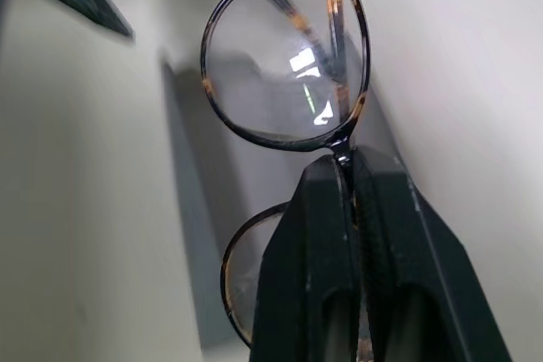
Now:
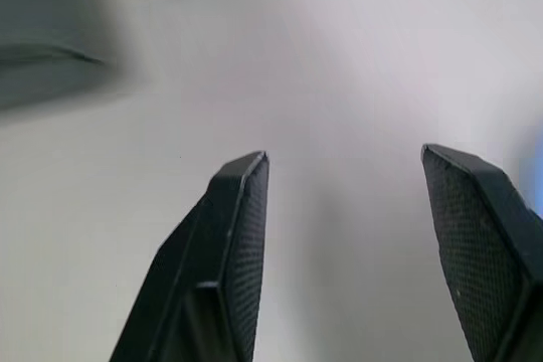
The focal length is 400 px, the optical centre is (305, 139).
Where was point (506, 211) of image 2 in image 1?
on the gripper
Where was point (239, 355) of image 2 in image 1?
on the gripper
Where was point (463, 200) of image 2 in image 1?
on the gripper
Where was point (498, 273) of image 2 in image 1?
on the gripper
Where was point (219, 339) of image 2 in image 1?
on the gripper
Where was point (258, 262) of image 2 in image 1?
on the gripper
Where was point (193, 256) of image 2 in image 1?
on the gripper
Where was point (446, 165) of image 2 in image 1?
on the gripper
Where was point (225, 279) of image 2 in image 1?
on the gripper
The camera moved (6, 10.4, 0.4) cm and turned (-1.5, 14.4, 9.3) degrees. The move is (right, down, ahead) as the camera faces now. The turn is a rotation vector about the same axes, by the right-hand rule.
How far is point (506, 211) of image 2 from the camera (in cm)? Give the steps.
Same point in image 1: it moves with the camera, so can't triangulate
Estimated depth ≈ 6.5 cm
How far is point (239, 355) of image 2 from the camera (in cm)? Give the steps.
Same point in image 1: it moves with the camera, so can't triangulate
Estimated depth ≈ 6.8 cm
